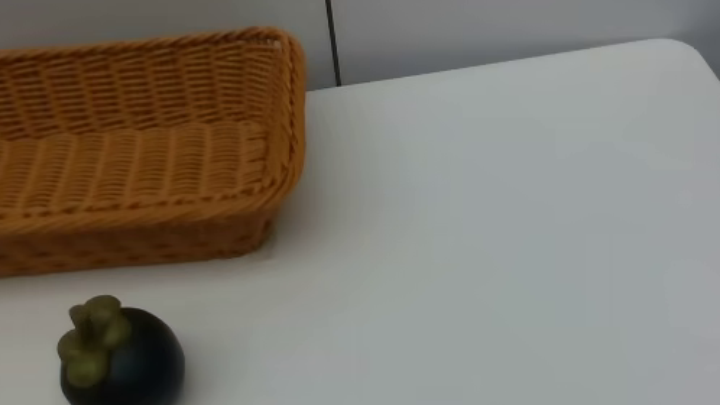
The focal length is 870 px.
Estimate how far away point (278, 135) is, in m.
0.562
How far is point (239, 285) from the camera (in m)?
0.549
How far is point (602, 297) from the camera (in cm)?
51.5
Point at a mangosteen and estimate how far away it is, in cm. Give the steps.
Pixel: (119, 366)
Endpoints: (58, 342), (181, 385)
Size in the image = sqrt((181 - 58)^2 + (385 - 342)^2) = 130 px
Real size ≈ 6.6 cm
Distance = focal length * real size / size in the image = 870 * 6.6 / 130 = 44.2 cm
